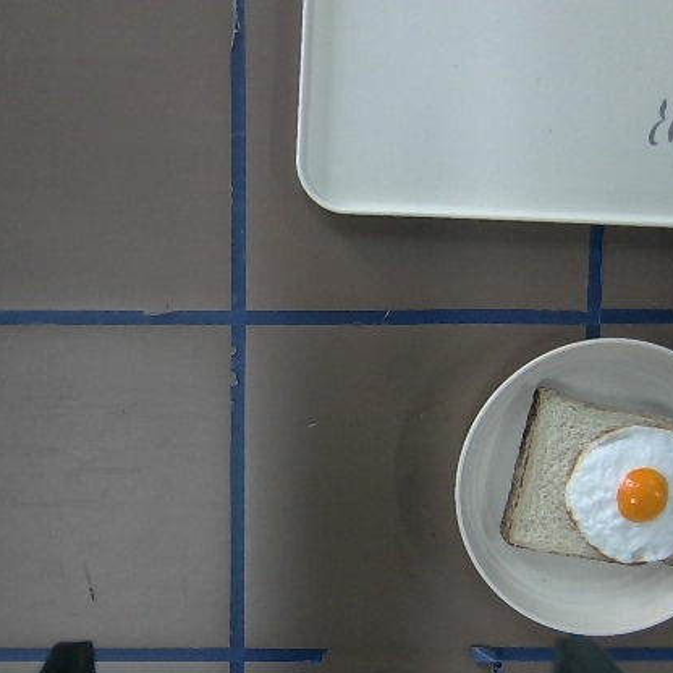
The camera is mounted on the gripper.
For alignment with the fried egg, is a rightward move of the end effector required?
Yes
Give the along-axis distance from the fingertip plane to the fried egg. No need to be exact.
Roughly 33 centimetres
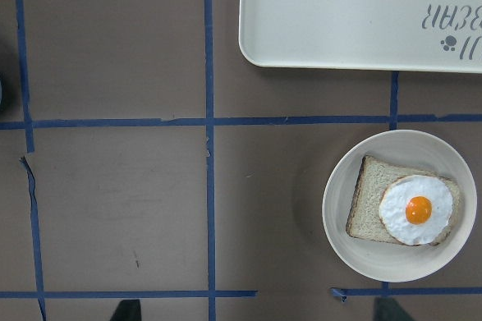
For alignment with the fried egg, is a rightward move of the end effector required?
Yes
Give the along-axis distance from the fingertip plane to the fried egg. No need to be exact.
Roughly 32 centimetres
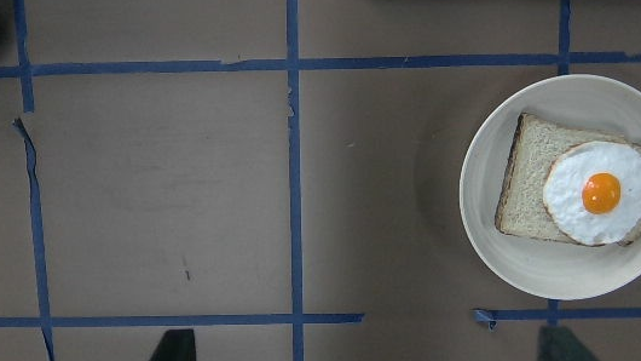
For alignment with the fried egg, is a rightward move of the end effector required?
Yes
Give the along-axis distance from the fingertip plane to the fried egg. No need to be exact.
Roughly 32 centimetres
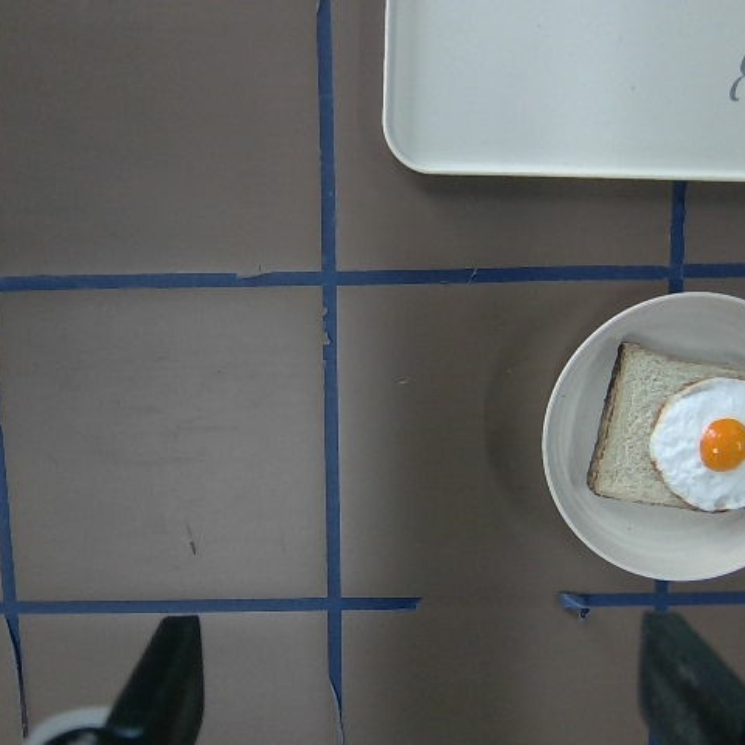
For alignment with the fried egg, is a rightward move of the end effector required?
Yes
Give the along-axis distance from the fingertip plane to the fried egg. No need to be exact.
Roughly 32 centimetres
